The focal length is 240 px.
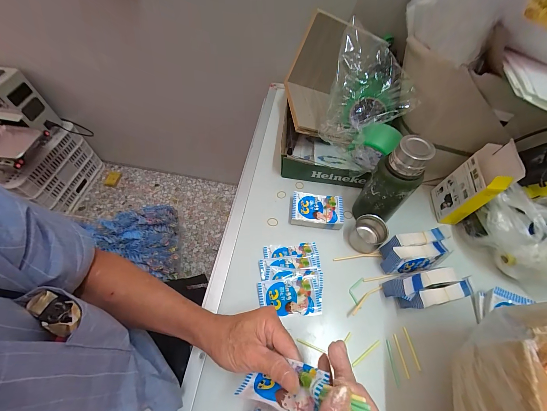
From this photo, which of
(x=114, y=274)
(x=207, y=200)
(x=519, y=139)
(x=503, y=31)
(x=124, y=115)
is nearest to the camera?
(x=114, y=274)

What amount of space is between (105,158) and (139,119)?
0.44 metres

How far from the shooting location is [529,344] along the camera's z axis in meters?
0.22

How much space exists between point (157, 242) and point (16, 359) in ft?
2.92

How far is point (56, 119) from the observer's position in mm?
1107

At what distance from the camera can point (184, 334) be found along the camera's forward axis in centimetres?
30.3

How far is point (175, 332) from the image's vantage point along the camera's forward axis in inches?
12.13

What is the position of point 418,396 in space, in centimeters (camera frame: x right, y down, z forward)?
(22.0, 29.1, 37.2)

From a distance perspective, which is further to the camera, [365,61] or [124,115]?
[124,115]

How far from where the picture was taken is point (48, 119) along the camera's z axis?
1079mm

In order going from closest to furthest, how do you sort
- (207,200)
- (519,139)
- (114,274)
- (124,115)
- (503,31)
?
(114,274), (503,31), (519,139), (124,115), (207,200)

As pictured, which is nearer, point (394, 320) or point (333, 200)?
point (394, 320)

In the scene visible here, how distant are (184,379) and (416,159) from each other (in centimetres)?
48.1

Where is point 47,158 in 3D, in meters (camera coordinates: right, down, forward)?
(-1.066, -0.220, 1.154)

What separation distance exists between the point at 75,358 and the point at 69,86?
1.30m

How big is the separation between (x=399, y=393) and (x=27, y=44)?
5.413ft

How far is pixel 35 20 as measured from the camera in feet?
3.07

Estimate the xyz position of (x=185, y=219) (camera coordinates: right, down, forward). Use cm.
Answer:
(-45.5, 7.3, 125.7)

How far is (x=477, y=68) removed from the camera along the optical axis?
40.1cm

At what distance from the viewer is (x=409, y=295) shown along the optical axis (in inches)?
14.98

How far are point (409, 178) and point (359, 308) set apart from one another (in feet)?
0.78

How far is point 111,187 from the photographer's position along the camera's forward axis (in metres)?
1.34

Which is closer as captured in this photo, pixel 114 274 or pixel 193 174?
pixel 114 274
